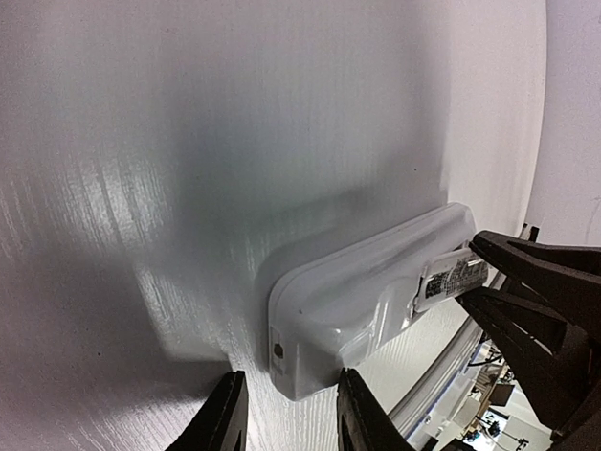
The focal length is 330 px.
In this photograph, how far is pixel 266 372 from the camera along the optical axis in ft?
0.343

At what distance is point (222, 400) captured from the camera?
76 millimetres

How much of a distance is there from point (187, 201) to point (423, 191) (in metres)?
0.114

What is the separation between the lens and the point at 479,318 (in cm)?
12.5

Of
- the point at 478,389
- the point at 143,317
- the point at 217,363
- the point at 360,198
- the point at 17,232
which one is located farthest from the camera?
the point at 478,389

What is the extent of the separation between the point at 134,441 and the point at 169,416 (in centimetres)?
1.4

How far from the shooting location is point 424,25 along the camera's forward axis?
0.110 m

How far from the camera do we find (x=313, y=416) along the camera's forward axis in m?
0.142

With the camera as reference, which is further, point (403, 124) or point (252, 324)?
point (403, 124)

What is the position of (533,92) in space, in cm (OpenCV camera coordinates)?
(30.9, -17.2, 33.1)

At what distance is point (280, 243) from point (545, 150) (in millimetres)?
638

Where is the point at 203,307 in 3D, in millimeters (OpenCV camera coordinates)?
(-24, 21, 78)

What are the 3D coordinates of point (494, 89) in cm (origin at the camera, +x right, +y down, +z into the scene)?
(14.1, -9.7, 19.4)

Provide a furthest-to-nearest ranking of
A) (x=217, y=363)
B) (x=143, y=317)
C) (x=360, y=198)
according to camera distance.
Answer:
(x=360, y=198) → (x=217, y=363) → (x=143, y=317)

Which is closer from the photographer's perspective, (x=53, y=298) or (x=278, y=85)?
(x=53, y=298)

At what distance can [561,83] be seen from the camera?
424 mm

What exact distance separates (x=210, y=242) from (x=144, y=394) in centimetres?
4.6

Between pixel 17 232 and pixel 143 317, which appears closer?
pixel 17 232

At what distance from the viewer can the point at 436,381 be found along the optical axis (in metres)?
0.306

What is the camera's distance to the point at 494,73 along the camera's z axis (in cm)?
18.8

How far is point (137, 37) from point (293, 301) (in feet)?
0.242

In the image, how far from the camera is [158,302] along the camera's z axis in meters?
0.069

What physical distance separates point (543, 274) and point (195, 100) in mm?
128
